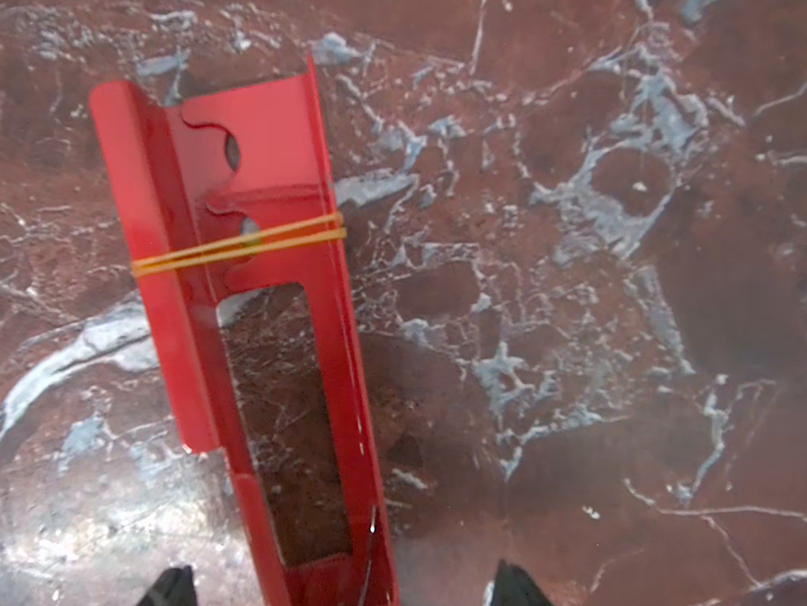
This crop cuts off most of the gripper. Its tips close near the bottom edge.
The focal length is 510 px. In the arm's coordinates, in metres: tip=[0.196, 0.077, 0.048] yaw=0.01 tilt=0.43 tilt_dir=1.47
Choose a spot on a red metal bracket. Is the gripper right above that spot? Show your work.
Red metal bracket: at (182, 196)
Where the gripper would land: (335, 501)
Gap right in the image ≈ -0.036 m
Gap up in the image ≈ 0.072 m
Image right, in the arm's axes = (cos(yaw), sin(yaw)) = (cos(0.01), sin(0.01)) = (1.000, 0.010)
Image up, in the arm's axes = (-sin(yaw), cos(yaw)) = (-0.010, 1.000)
Move = gap right * image right + gap up * image up = -0.036 * (1.000, 0.010) + 0.072 * (-0.010, 1.000) = (-0.037, 0.072) m
Goal = tip + move = (0.196, 0.077) + (-0.037, 0.072) = (0.159, 0.149) m
Length of the move = sqrt((-0.037)^2 + 0.072^2) = 0.081 m
Lined up (within 0.02 m)? 0.081 >= 0.02, so no
